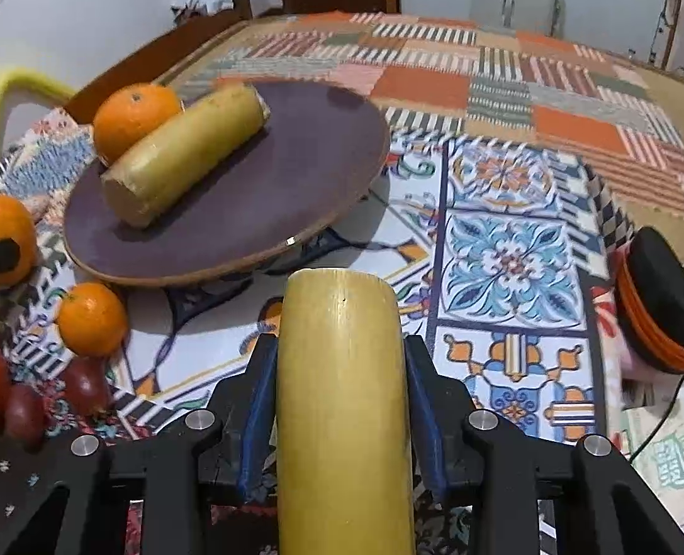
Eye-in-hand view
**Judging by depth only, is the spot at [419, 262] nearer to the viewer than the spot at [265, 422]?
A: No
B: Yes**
A

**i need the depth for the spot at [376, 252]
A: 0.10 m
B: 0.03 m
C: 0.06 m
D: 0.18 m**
D

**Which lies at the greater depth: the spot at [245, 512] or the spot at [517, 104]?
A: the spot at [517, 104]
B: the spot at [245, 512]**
A

